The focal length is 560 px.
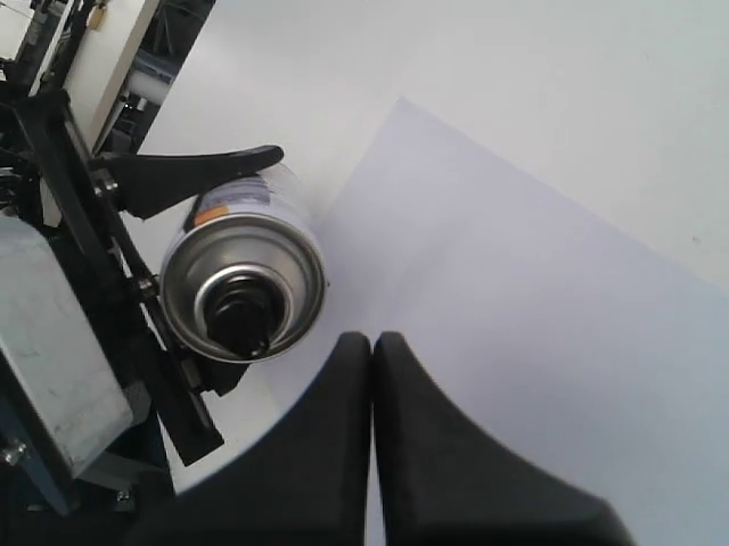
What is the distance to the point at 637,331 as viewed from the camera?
211mm

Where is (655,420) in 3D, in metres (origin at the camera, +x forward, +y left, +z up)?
(0.197, -0.101, -0.060)

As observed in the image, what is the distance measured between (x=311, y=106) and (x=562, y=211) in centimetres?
24.7

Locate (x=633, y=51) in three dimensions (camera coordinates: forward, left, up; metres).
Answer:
(0.248, -0.118, 0.087)

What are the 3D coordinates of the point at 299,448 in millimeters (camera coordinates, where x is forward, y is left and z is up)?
(72, 8, -26)

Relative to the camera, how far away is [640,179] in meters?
0.228

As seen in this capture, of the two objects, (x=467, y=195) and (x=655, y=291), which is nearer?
(x=655, y=291)

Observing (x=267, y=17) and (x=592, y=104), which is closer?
(x=592, y=104)

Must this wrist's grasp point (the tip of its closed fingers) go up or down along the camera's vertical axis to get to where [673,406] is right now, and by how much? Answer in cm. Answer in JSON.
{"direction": "down", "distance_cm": 2.0}

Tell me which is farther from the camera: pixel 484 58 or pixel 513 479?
pixel 484 58

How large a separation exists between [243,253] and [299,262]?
0.019 metres

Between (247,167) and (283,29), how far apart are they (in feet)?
1.090

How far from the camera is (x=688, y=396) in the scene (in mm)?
192

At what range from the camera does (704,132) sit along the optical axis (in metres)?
0.215

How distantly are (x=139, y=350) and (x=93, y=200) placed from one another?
0.059m

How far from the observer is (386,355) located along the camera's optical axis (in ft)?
0.338

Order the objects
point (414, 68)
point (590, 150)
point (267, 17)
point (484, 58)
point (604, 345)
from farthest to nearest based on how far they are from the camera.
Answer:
point (267, 17) > point (414, 68) > point (484, 58) > point (590, 150) > point (604, 345)

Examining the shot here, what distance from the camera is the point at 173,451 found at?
1.428ft

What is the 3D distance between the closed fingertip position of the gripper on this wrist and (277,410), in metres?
0.248

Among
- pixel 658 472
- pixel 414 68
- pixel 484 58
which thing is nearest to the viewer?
pixel 658 472

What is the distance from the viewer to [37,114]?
195 millimetres

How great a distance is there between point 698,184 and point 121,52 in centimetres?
134.3

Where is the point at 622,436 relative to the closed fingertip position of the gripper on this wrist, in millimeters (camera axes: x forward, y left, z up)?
(83, -91, -34)

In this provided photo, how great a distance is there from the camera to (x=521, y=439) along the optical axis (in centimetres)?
23.0

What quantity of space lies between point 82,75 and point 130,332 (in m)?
1.511

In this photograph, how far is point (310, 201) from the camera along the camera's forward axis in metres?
0.397

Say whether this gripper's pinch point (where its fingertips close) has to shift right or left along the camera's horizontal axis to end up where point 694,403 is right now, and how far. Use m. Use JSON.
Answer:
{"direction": "right", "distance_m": 0.109}
